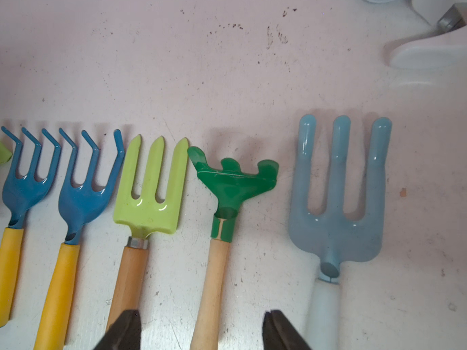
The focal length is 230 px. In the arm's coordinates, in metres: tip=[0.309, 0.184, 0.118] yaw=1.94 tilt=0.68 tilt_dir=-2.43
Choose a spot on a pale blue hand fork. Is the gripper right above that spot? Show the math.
Pale blue hand fork: pixel (338, 238)
Spot straight below the gripper: (242, 279)
Error right in the picture: about 0.075 m
Error up in the picture: about 0.033 m
Picture right, in the arm's axes = (cos(yaw), sin(yaw)) = (cos(1.94), sin(1.94)) = (-0.361, 0.933)
Picture up, in the arm's axes = (-sin(yaw), cos(yaw)) = (-0.933, -0.361)
Move = error right * picture right + error up * picture up = 0.075 * (-0.361, 0.933) + 0.033 * (-0.933, -0.361) = (-0.058, 0.058) m
Goal = tip + move = (0.309, 0.184) + (-0.058, 0.058) = (0.251, 0.242) m
Length of the move = sqrt((-0.058)^2 + 0.058^2) = 0.082 m
Lined up (within 0.02 m)? 0.082 >= 0.02, so no
